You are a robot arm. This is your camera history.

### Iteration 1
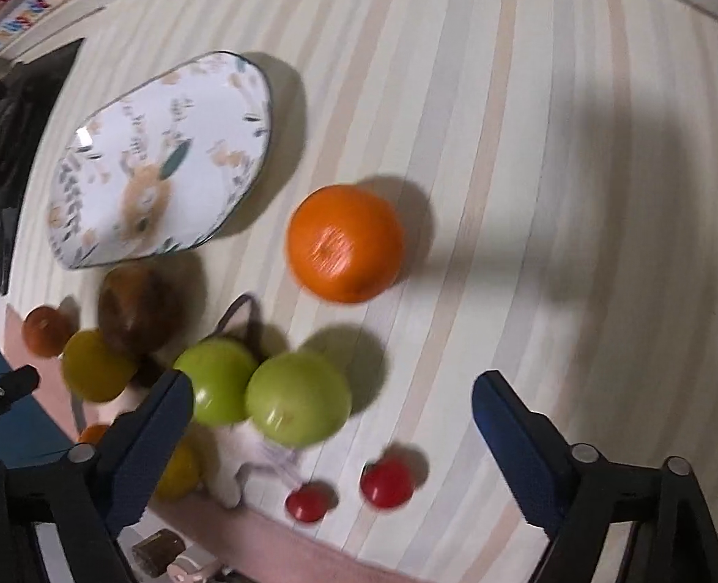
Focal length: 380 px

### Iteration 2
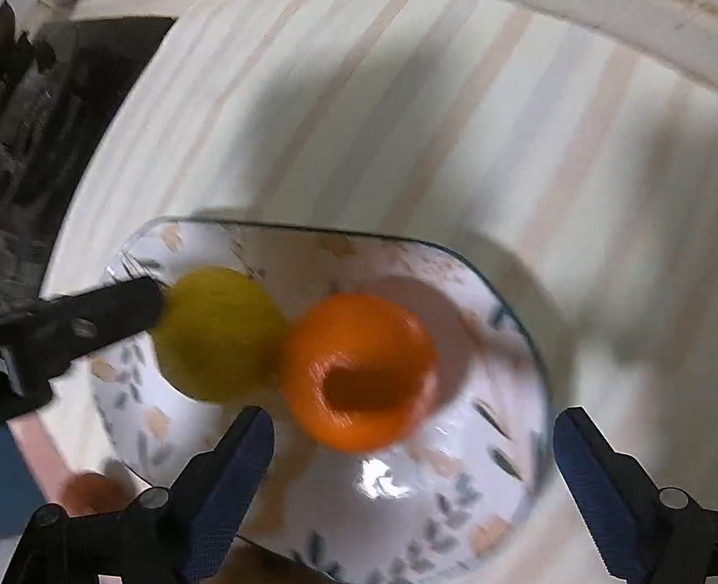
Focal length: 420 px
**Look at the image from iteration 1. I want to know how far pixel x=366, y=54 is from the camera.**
It's roughly 0.226m from the lens.


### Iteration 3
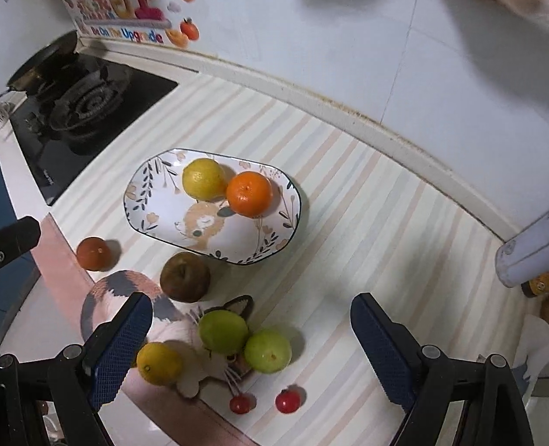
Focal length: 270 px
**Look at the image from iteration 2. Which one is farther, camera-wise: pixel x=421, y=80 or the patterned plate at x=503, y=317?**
Pixel x=421, y=80 lies farther out.


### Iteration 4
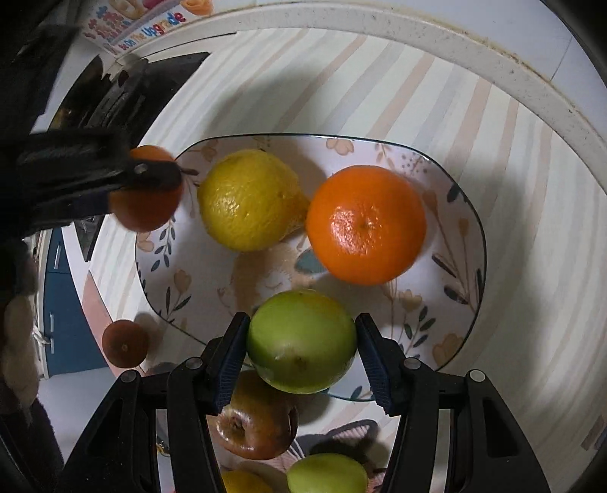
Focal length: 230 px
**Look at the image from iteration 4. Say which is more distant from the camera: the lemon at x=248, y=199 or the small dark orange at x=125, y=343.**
It's the small dark orange.


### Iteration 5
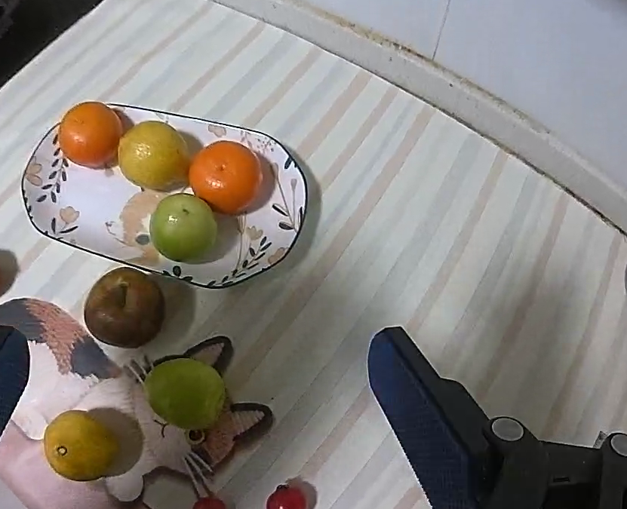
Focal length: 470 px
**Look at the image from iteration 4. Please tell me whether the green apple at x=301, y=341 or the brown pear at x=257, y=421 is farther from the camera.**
Probably the brown pear.

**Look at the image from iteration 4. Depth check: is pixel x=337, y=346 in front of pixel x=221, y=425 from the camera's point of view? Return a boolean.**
True


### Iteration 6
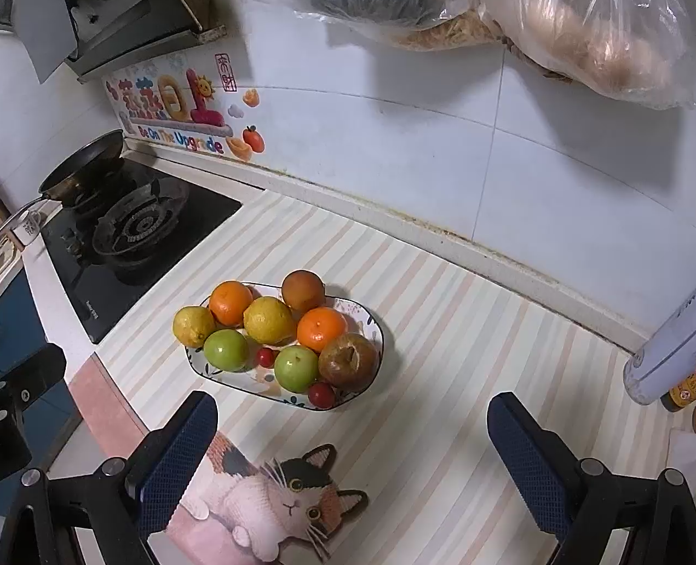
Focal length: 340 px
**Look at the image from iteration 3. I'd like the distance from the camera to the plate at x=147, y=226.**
The camera is 0.372m from the plate at x=147, y=226.

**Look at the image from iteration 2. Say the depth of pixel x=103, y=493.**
Roughly 0.237m.

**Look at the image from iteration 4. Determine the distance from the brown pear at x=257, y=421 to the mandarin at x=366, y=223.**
Straight line: 0.119m.

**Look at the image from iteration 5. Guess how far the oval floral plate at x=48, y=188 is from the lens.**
0.403m.

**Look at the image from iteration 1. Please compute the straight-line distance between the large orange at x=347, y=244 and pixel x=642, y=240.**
About 0.174m, straight-line.

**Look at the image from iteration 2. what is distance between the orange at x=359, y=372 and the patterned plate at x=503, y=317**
Approximately 0.058m.

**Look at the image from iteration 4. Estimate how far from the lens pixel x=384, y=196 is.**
Roughly 0.097m.

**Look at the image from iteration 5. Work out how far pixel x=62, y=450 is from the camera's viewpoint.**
That's 0.281m.

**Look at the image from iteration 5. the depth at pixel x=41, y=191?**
Estimated at 0.397m.

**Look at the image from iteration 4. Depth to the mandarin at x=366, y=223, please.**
Roughly 0.099m from the viewpoint.

